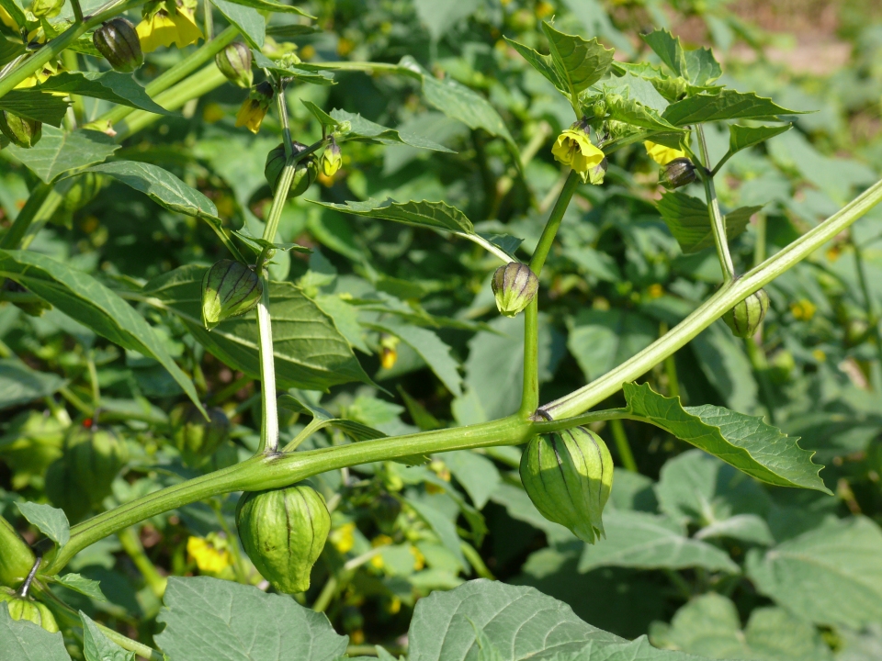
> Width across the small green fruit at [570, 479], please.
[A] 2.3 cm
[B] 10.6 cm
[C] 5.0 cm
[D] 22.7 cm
A
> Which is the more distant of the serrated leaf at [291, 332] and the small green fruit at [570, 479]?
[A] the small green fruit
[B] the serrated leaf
B
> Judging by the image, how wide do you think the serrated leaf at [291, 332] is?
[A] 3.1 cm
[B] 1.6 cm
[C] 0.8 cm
A
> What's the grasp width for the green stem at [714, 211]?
0.3 cm
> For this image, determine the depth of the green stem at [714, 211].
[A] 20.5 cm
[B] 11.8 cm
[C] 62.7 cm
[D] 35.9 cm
D
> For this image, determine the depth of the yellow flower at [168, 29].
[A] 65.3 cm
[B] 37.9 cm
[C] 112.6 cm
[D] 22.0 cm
B
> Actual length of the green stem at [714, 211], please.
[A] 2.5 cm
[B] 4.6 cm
B
